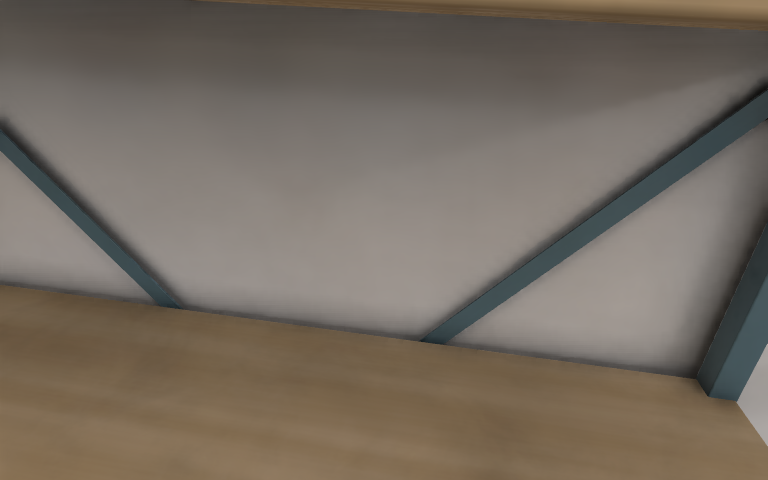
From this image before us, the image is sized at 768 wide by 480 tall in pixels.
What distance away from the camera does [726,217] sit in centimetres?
45.6

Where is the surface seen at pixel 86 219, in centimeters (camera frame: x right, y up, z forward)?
(-36.1, 2.5, 55.7)

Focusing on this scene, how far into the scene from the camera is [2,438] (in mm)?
407

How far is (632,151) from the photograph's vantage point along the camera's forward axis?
1.451 ft

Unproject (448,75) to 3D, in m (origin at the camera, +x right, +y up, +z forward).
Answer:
(0.062, 0.157, 0.438)

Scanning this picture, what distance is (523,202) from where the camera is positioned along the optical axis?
1.577ft

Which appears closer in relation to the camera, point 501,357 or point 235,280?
point 501,357

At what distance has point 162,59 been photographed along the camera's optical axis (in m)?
0.473

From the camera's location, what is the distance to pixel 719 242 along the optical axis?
46.7 centimetres

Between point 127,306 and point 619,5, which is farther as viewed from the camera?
point 127,306

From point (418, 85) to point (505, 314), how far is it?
11.01 inches

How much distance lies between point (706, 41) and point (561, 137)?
13.7cm

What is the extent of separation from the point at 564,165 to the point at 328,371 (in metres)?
0.328

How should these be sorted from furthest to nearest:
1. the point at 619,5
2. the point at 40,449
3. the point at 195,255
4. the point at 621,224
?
the point at 195,255 > the point at 621,224 > the point at 40,449 > the point at 619,5

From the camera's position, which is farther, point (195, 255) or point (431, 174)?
point (195, 255)

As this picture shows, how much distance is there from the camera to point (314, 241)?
1.769 feet

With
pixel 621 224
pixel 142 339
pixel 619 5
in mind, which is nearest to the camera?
pixel 619 5

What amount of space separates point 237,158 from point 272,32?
0.139m

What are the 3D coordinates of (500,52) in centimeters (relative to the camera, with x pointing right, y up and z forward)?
(10.7, 17.3, 42.2)

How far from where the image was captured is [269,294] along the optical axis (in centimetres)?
58.3

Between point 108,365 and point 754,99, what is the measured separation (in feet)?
2.218

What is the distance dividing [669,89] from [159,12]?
1.605 feet

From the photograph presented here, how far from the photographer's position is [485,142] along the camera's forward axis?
1.508 feet
